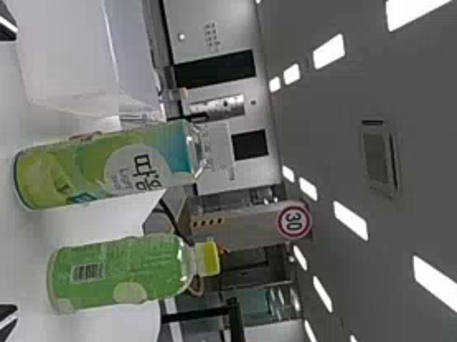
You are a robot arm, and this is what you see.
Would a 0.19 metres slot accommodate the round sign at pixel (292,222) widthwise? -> No
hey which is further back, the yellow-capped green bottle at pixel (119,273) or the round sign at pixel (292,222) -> round sign
